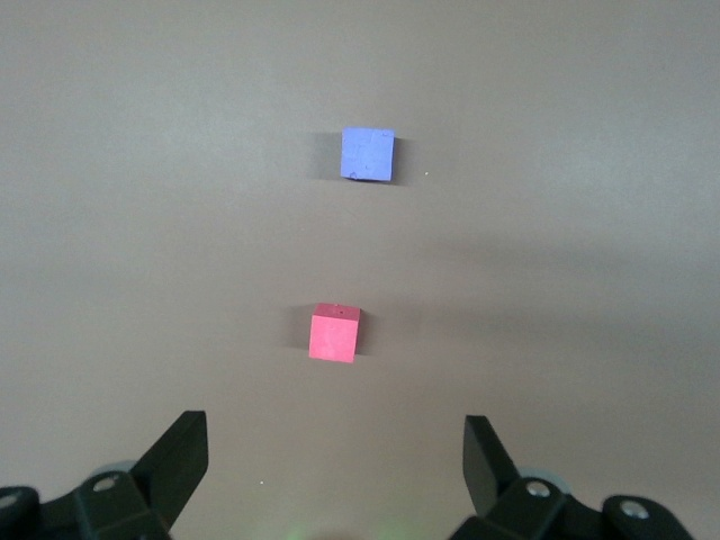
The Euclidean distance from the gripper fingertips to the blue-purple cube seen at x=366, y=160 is 41.1 cm.
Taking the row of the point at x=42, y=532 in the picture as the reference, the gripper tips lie above it.
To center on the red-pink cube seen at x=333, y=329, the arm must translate left.
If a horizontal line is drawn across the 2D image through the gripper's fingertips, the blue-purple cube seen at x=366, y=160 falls above it.
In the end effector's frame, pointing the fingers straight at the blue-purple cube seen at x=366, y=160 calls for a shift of 1.3 cm right and 16.7 cm up.
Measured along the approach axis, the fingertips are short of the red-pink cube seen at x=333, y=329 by 40.2 cm.
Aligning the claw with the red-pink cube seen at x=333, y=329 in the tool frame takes 2.9 cm left and 4.4 cm down.
